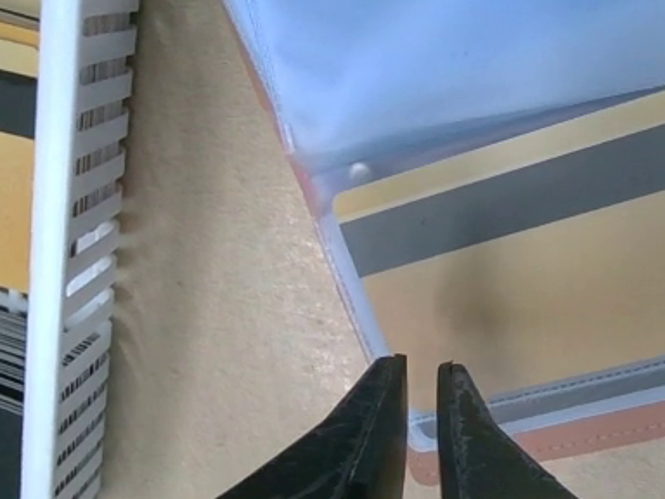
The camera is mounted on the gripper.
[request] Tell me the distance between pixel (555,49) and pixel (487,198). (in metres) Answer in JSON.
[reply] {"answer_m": 0.033}
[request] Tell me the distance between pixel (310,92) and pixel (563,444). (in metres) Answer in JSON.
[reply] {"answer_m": 0.101}
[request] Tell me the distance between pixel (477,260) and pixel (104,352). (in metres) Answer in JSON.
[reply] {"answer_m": 0.106}
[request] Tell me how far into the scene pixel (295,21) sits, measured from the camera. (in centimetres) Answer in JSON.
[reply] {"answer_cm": 15.4}
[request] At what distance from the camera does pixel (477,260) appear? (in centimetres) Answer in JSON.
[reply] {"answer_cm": 15.7}
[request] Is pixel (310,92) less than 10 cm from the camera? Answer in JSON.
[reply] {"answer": false}
